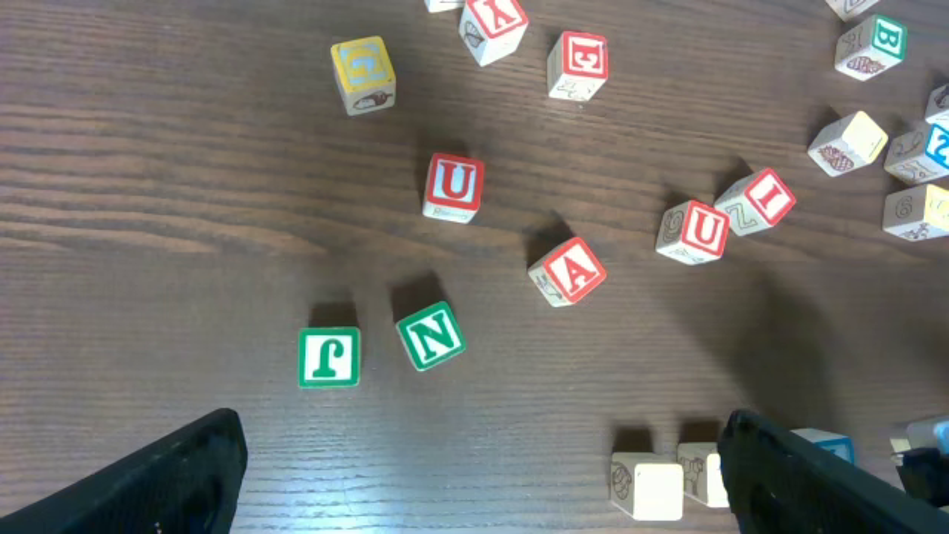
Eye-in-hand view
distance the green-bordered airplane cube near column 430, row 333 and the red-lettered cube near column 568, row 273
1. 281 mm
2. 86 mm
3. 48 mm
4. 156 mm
2
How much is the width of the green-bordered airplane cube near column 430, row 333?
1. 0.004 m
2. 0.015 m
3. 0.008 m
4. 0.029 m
4
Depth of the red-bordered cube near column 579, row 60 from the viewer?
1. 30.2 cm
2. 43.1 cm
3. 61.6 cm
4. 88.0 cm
1
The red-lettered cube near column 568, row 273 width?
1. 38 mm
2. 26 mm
1
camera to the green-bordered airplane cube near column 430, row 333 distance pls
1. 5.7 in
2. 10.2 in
2
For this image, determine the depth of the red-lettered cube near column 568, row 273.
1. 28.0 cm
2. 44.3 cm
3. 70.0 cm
1
